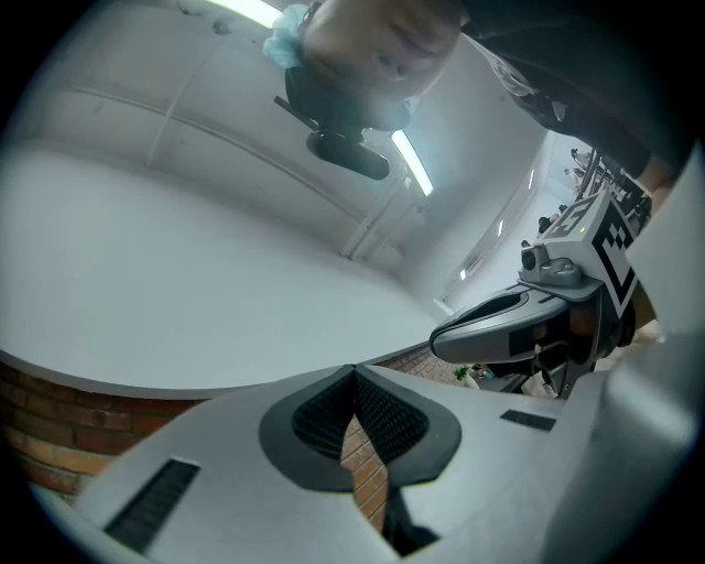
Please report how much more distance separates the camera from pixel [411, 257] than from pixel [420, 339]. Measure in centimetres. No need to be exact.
Just about 183 centimeters.
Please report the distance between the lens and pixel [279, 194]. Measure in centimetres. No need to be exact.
Close to 157 centimeters.
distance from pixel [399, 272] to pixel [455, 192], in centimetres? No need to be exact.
approx 210 centimeters
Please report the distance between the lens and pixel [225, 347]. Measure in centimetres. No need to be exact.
40 centimeters, roughly.
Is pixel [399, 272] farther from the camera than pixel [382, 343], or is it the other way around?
That would be pixel [399, 272].
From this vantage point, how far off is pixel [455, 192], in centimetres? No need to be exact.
288 centimeters.
